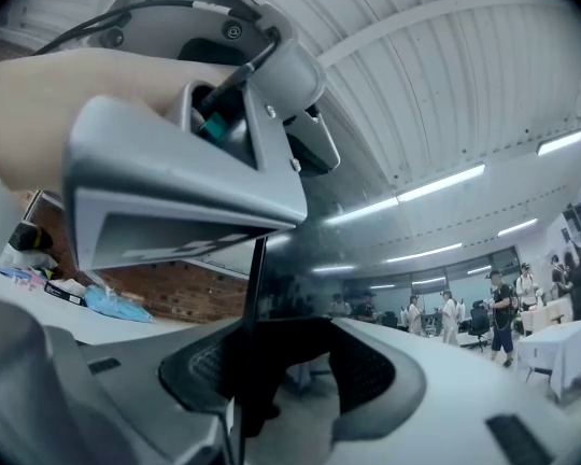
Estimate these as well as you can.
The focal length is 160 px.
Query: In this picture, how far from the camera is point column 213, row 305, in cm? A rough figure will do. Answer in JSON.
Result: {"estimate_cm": 103}
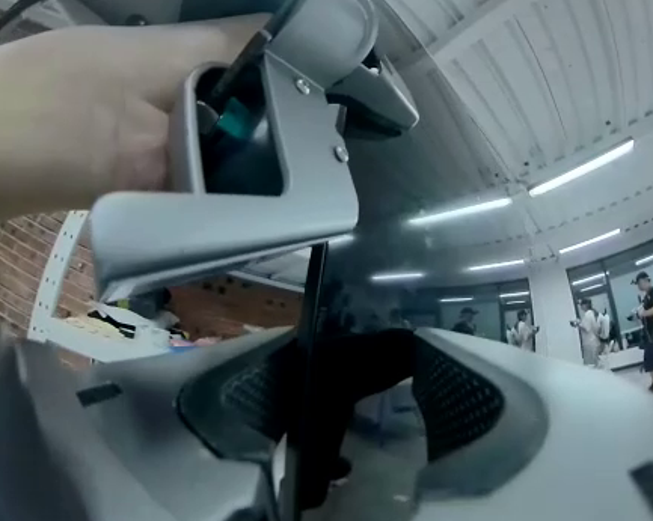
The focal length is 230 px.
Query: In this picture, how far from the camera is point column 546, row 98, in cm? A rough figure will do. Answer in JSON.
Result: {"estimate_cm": 106}
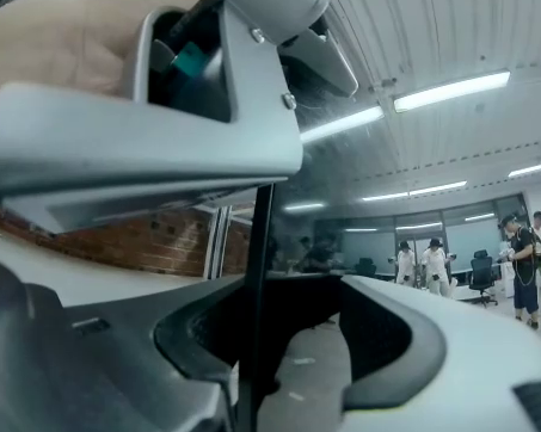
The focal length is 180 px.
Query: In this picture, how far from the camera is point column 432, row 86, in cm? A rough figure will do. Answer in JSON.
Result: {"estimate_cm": 90}
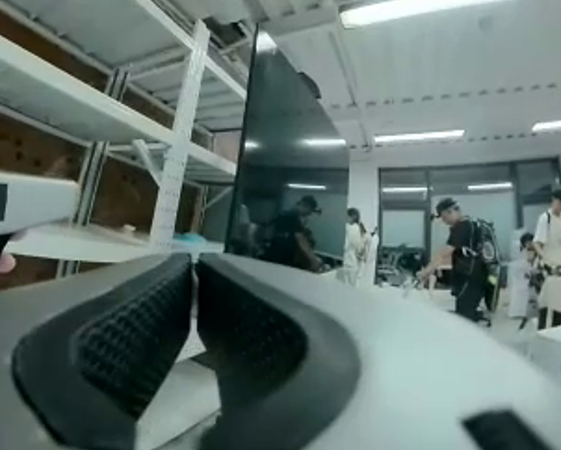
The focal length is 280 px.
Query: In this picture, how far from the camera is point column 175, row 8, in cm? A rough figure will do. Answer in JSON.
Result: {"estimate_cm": 144}
